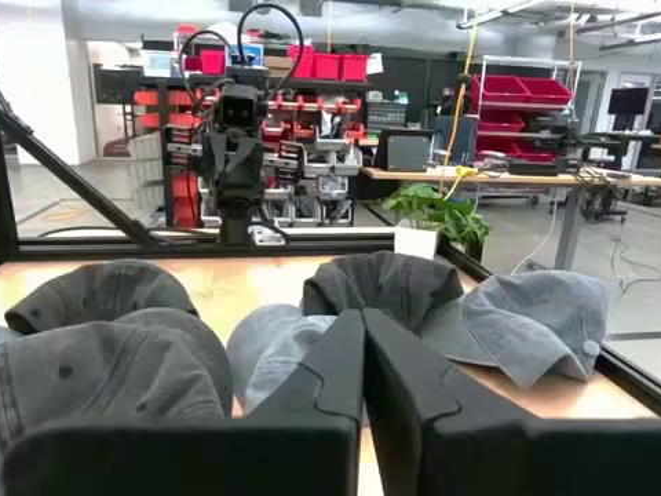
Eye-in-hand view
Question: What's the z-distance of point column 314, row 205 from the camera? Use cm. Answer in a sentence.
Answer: The camera's distance to point column 314, row 205 comes out to 246.3 cm.

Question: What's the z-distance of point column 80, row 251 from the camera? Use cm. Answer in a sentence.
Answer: The camera's distance to point column 80, row 251 comes out to 69.6 cm.

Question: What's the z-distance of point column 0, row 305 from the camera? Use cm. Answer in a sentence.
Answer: The camera's distance to point column 0, row 305 comes out to 53.5 cm.

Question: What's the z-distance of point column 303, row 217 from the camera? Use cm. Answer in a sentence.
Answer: The camera's distance to point column 303, row 217 comes out to 248.4 cm.

